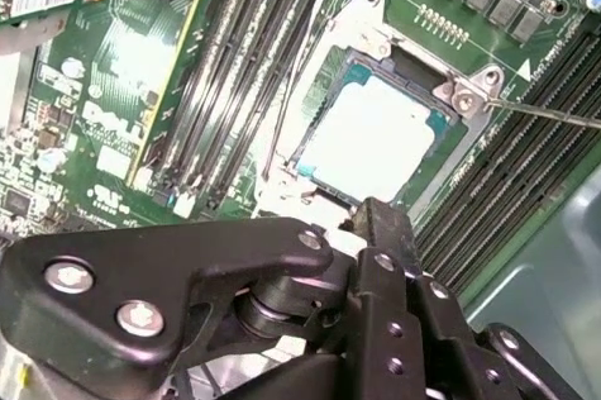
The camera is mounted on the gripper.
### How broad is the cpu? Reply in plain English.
That'd be about 0.044 m.

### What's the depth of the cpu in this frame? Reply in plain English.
The depth is 0.207 m.

